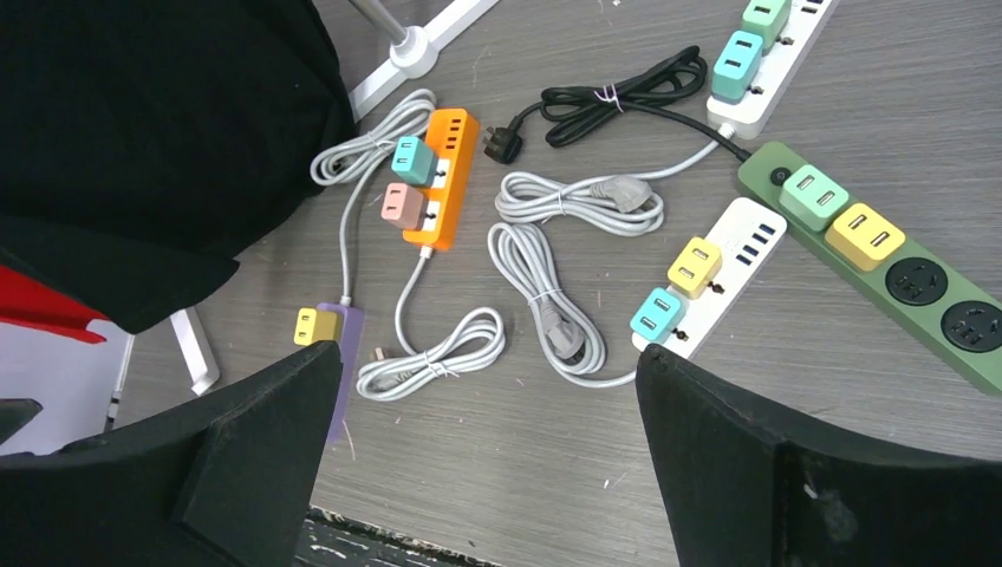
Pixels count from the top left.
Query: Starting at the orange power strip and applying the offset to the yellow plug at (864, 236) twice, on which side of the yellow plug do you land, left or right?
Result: right
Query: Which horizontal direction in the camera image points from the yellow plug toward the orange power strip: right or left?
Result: left
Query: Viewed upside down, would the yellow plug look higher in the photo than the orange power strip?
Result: yes
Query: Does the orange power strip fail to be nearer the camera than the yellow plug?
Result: yes
